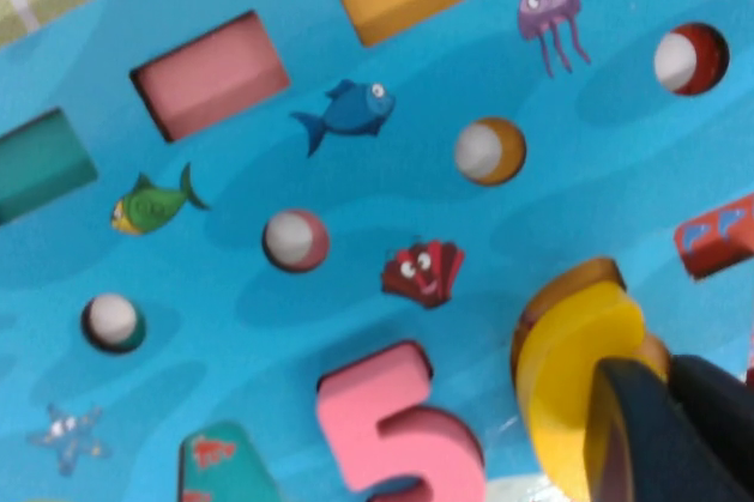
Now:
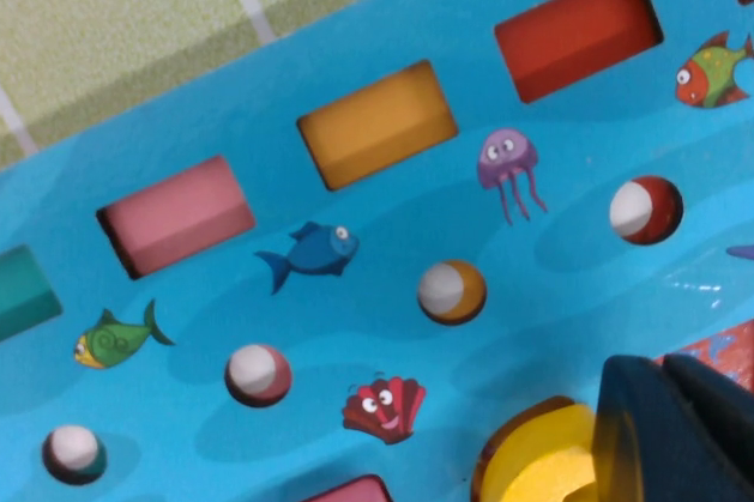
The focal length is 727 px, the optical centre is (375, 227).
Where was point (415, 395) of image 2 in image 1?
[454, 259]
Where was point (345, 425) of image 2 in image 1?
[384, 290]
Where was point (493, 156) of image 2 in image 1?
[534, 4]
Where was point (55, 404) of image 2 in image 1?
[94, 272]
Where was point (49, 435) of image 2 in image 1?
[88, 304]
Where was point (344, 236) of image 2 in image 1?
[380, 94]
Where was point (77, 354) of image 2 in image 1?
[114, 220]
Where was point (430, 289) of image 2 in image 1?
[468, 149]
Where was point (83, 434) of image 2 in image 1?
[121, 303]
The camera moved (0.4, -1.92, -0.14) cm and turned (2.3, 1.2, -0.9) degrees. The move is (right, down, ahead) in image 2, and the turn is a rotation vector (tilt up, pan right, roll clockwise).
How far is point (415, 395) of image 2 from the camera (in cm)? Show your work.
Same point in image 1: (454, 259)
Lens distortion: small
Corrected for the turn = (454, 259) rotated by (-2.3, -1.2, 0.9) degrees = (438, 289)
Disparity in y = 289 - 395 = -106 px
Pixels from centre = 289 - 227 = 62 px
Depth = (focal length · move down - pixels from centre · move ahead) / disparity = (727 · (-1.92) - 62 · (-0.14)) / (-106) = (-1395.84 - (-8.68)) / (-106) = -1387.16 / (-106) = 13.1 cm
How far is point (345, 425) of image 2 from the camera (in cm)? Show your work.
Same point in image 1: (384, 290)
Lens distortion: small
Corrected for the turn = (384, 290) rotated by (-2.3, -1.2, 0.9) degrees = (368, 320)
Disparity in y = 320 - 425 = -105 px
Pixels from centre = 320 - 227 = 93 px
Depth = (focal length · move down - pixels from centre · move ahead) / disparity = (727 · (-1.92) - 93 · (-0.14)) / (-105) = (-1395.84 - (-13.02)) / (-105) = -1382.82 / (-105) = 13.2 cm
